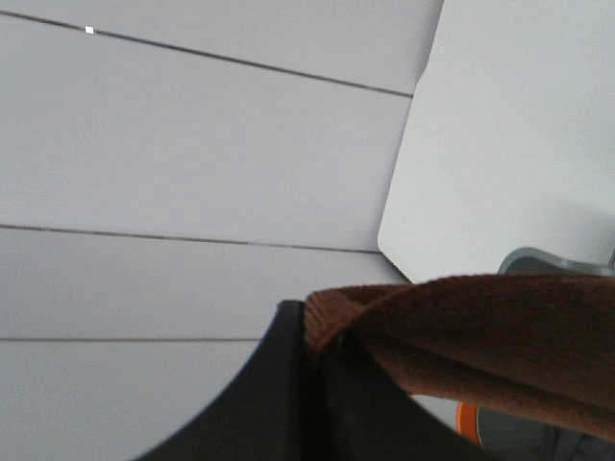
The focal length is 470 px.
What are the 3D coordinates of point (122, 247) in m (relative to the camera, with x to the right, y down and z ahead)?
(-0.390, 0.080, 1.016)

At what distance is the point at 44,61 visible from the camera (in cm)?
84.1

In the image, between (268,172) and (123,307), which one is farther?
(268,172)

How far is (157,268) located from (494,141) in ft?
2.30

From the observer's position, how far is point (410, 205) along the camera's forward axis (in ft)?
3.54

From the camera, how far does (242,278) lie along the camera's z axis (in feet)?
3.39

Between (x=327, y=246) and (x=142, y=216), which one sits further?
(x=327, y=246)

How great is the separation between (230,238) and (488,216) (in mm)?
568

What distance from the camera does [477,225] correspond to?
2.826ft

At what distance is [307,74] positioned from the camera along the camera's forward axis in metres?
1.00

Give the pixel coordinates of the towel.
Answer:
[480,336]

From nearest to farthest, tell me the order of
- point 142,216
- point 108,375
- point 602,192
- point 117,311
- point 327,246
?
point 602,192, point 108,375, point 117,311, point 142,216, point 327,246

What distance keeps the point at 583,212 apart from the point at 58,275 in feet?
2.94

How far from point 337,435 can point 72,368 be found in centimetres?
79.4

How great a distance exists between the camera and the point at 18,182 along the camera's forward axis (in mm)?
916

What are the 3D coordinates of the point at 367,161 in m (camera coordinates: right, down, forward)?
(0.148, -0.114, 1.131)

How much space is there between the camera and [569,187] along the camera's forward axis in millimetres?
685

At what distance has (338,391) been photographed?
7.7 cm
